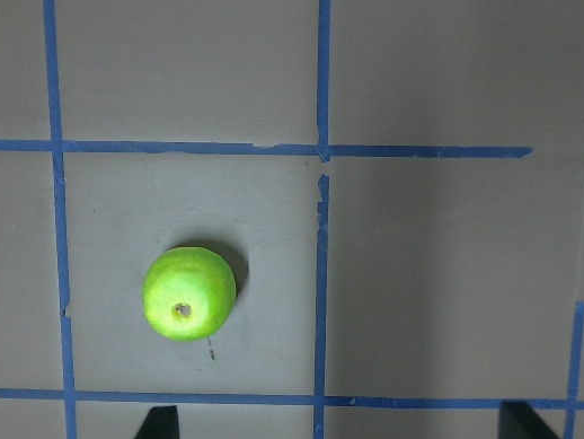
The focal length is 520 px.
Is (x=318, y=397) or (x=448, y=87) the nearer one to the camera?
(x=448, y=87)

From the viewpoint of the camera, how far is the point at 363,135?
465mm

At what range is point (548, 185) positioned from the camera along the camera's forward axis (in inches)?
18.37

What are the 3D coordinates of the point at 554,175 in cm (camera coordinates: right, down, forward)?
(23.4, -3.9, 46.5)

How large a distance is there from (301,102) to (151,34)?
142 mm

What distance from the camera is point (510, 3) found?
0.447 meters

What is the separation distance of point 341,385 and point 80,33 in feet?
1.301

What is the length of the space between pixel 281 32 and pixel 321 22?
0.118 ft

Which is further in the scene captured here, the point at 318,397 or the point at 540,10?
the point at 318,397

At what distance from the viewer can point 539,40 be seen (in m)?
0.450

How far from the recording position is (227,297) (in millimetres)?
436

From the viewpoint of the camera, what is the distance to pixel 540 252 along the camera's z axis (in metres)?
0.475

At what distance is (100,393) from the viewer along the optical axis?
0.504 m

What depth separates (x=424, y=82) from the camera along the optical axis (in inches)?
18.00

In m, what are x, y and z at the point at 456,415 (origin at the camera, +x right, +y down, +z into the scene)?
(0.157, 0.188, 0.498)

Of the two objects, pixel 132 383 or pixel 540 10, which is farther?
pixel 132 383

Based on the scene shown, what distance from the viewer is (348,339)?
491 mm

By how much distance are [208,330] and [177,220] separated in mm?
110

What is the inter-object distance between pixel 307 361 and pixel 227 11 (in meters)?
0.324

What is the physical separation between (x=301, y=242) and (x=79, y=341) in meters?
0.232

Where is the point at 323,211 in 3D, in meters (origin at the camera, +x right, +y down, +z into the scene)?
(0.028, -0.007, 0.475)
